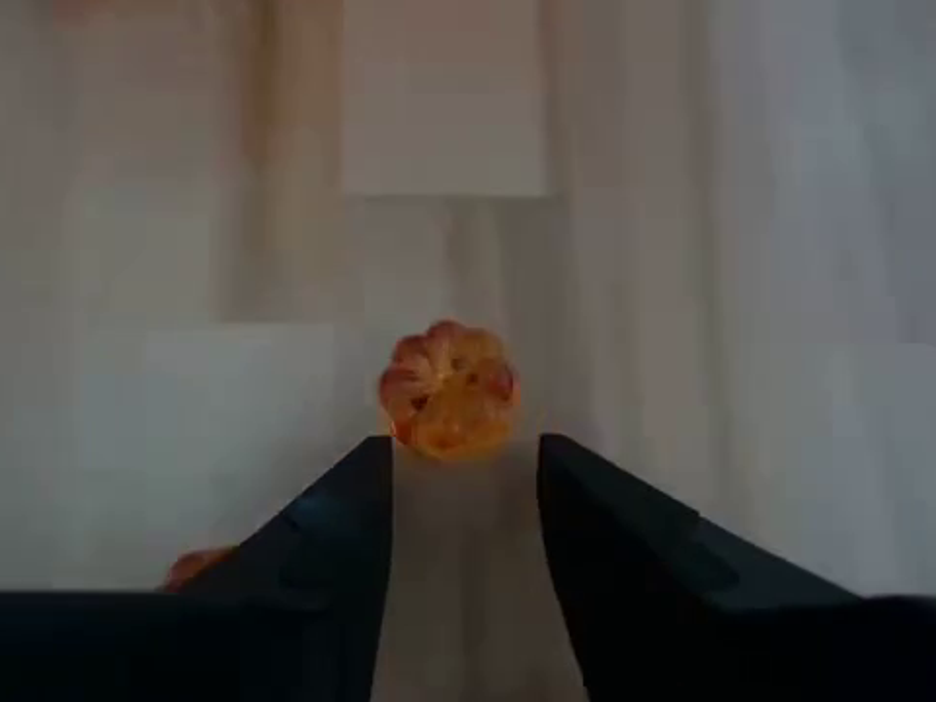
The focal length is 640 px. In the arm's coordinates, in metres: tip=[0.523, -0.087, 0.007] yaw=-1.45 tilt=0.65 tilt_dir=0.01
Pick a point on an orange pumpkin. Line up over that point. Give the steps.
Orange pumpkin: at (449, 392)
Where the gripper would land: (464, 462)
Offset right in the picture ≈ -0.004 m
Offset up in the picture ≈ 0.011 m
Picture right, in the arm's axes = (cos(yaw), sin(yaw)) = (cos(-1.45), sin(-1.45)) = (0.121, -0.993)
Picture up, in the arm's axes = (-sin(yaw), cos(yaw)) = (0.993, 0.121)
Move = offset right · picture right + offset up · picture up = -0.004 · (0.121, -0.993) + 0.011 · (0.993, 0.121) = (0.010, 0.005) m
Target = tip + move = (0.523, -0.087) + (0.010, 0.005) = (0.533, -0.082) m
Length of the move = √(0.010² + 0.005²) = 0.011 m
Already lined up (within 0.02 m)? 0.011 < 0.02, so yes
